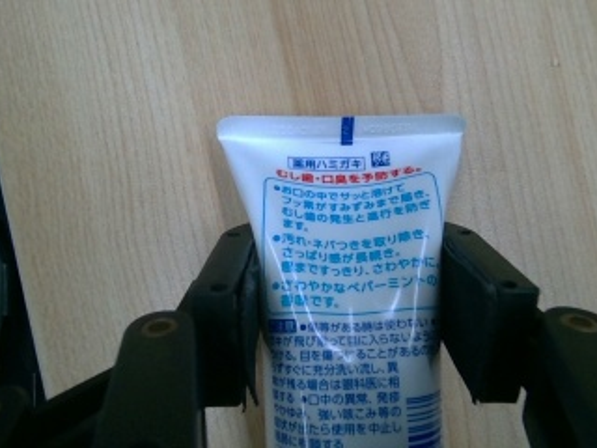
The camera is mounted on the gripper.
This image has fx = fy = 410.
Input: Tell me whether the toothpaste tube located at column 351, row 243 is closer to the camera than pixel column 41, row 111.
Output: yes
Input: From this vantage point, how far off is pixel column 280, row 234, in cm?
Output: It's about 7.7 cm away.
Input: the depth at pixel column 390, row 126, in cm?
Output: I'd say 8.0 cm.
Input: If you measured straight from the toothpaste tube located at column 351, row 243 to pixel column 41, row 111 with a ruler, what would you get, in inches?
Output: 3.8 in
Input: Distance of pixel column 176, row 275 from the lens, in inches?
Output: It's about 4.4 in away.
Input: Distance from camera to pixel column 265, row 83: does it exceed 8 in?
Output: no
